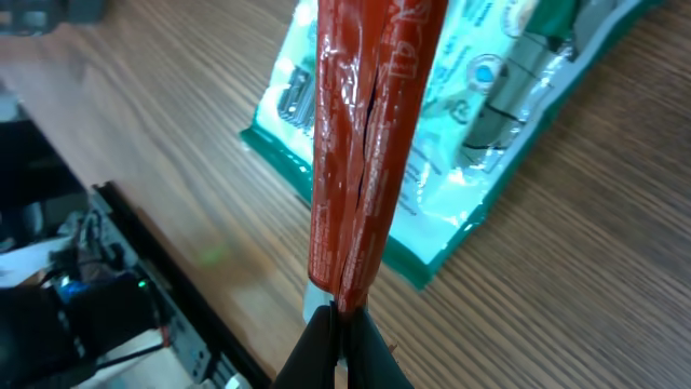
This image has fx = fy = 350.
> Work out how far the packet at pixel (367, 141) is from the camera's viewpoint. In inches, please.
2.7 inches
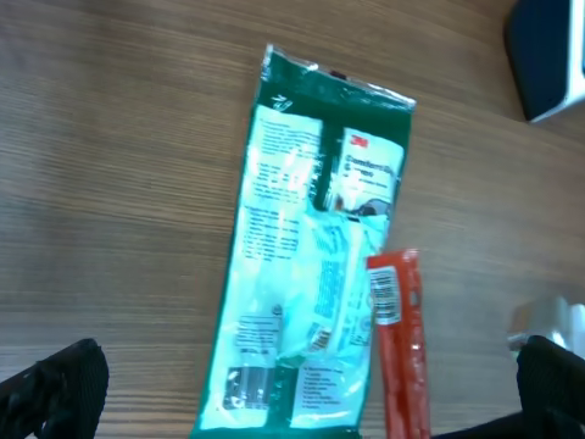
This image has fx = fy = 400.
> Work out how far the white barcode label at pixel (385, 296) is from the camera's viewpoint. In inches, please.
9.1 inches
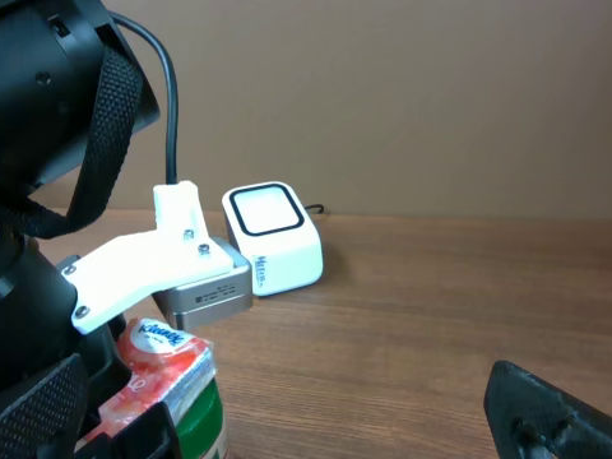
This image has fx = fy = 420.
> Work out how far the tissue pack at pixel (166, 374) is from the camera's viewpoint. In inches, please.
8.1 inches
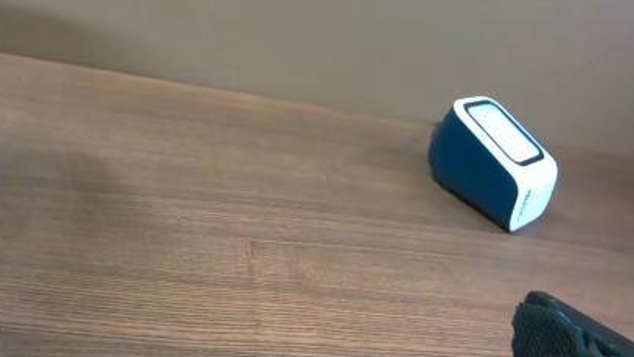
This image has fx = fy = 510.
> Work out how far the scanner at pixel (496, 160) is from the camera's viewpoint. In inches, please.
19.7 inches
